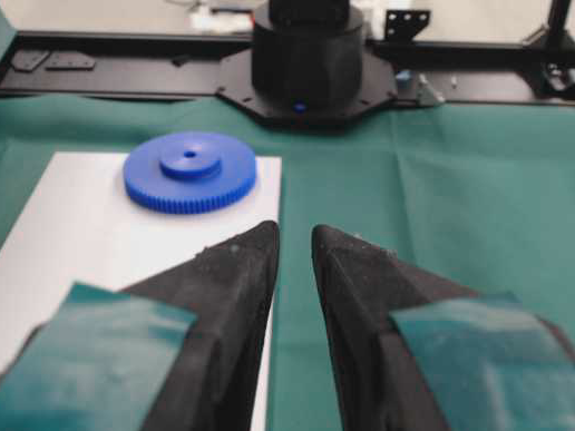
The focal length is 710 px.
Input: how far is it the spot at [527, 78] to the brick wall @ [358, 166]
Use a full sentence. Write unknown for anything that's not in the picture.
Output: unknown
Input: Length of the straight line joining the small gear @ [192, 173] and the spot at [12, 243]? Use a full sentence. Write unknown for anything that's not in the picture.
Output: distance from the small gear @ [192, 173] to the spot at [12, 243] is roughly 15.6 cm
